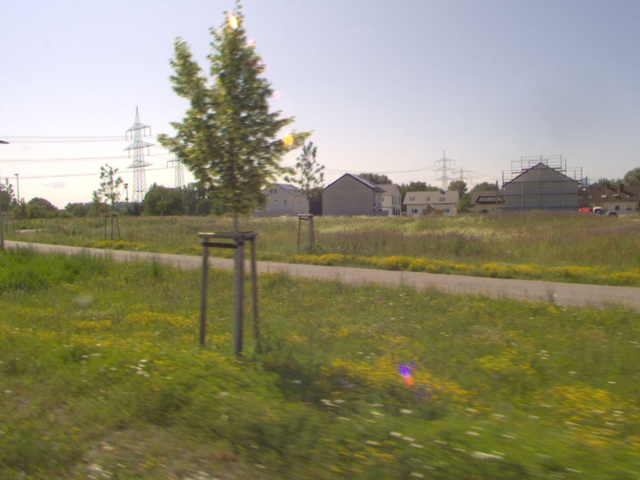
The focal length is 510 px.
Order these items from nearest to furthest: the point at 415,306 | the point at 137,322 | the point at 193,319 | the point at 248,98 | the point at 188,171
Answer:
the point at 248,98, the point at 188,171, the point at 137,322, the point at 193,319, the point at 415,306

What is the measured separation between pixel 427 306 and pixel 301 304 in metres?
2.74

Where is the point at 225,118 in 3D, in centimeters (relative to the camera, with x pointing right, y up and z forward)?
(-114, 141, 616)

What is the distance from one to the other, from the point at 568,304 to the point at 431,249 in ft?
42.0

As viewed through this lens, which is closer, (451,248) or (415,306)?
(415,306)

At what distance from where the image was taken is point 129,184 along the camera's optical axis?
3241 centimetres

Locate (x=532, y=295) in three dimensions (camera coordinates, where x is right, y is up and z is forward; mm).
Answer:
(4637, -1176, 10965)

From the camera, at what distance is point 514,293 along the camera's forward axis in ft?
42.2

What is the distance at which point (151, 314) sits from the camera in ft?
33.2

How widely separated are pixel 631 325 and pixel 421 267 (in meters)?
9.10

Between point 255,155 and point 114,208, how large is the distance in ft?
92.9

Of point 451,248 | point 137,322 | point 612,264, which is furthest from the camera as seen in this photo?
point 451,248

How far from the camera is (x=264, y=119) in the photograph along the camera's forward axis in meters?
6.47

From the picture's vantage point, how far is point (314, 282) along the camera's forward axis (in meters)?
13.7

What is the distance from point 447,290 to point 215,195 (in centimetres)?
829

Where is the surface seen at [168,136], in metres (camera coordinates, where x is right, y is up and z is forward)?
(-2.05, 1.35, 6.91)

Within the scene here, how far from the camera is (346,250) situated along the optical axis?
21955 millimetres

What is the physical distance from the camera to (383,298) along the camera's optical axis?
1190 cm

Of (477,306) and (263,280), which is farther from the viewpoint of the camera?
(263,280)

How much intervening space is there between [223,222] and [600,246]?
38.8 meters

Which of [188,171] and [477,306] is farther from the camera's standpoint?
[477,306]

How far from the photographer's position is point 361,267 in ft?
60.9

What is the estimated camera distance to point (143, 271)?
16.6m
